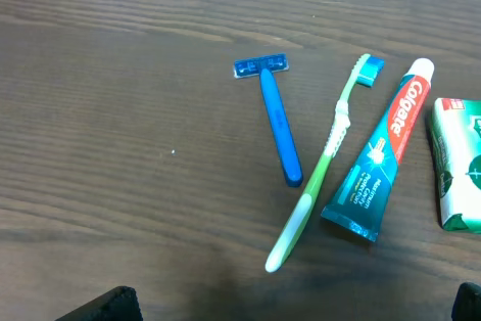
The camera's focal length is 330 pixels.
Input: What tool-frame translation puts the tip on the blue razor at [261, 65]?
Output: 2.0 cm left, then 4.2 cm up, then 19.7 cm forward
